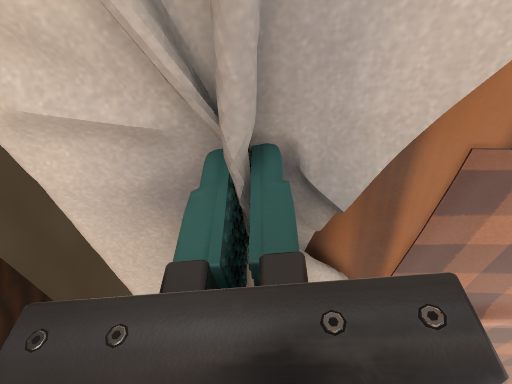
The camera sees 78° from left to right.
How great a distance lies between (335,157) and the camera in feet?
0.384

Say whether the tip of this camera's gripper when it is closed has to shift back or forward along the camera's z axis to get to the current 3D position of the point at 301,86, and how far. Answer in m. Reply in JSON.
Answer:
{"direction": "back", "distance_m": 0.029}

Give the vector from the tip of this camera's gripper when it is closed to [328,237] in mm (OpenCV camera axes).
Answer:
(39, 27, 27)

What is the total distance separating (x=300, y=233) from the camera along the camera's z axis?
15.4cm

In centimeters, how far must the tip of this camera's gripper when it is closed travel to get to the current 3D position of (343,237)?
6.0

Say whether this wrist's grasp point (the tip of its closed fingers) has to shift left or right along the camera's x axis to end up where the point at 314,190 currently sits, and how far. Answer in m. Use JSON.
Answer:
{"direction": "right", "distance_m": 0.025}

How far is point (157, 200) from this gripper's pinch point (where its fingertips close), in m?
0.043

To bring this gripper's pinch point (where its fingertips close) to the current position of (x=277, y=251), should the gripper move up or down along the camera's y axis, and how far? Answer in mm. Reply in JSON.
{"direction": "down", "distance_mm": 19}

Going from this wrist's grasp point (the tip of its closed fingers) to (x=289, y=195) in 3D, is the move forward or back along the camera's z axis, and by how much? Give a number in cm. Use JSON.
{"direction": "back", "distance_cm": 3.6}

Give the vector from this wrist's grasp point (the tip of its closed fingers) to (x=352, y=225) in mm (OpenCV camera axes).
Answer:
(49, 20, 20)

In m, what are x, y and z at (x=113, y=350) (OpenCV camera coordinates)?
(-0.028, 0.031, 0.062)

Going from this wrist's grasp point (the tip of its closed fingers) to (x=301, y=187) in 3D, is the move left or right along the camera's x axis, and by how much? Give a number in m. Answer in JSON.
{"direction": "right", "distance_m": 0.022}

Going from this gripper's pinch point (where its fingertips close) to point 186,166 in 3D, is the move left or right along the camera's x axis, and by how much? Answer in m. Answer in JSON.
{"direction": "left", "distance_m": 0.025}

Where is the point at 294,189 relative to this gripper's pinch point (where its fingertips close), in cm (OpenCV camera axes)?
(1.9, 0.3, 0.3)

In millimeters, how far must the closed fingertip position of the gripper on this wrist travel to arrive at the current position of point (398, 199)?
66

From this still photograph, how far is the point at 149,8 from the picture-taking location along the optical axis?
3.02 inches

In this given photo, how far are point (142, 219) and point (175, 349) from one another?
0.098 meters

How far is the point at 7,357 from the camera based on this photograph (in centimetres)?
6.4

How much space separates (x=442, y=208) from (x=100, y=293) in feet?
2.355

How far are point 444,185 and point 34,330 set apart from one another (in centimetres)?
14.6
